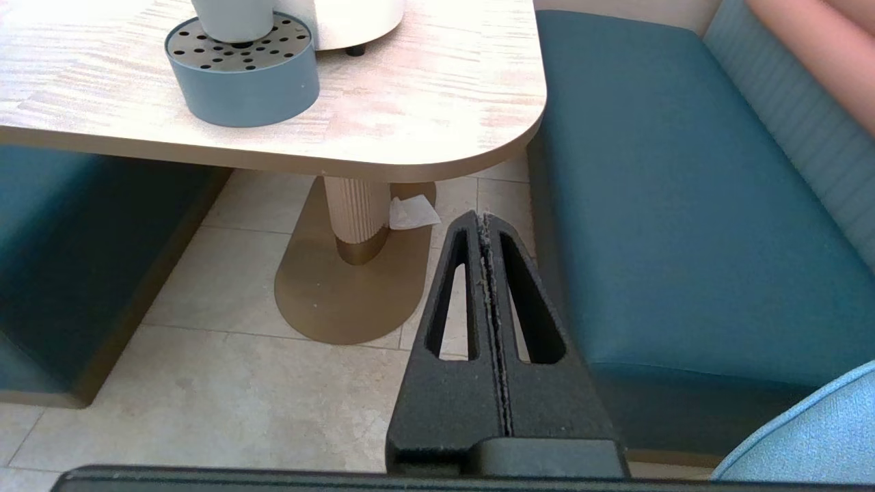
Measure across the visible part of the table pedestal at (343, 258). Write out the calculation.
Real size ≈ 37.7 cm
Endpoints: (286, 252), (426, 268)
Size in the image = √((426 - 286)² + (268 - 252)²) = 141 px
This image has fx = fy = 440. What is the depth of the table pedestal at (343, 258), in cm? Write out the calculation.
Distance from the camera = focal length × real size / size in the image = 440 × 37.7 / 141 = 117.6 cm
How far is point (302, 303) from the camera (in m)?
1.083
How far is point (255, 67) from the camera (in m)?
0.352
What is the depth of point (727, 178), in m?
0.825
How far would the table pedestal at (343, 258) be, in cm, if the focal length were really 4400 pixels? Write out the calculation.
Distance from the camera = focal length × real size / size in the image = 4400 × 37.7 / 141 = 1176.5 cm
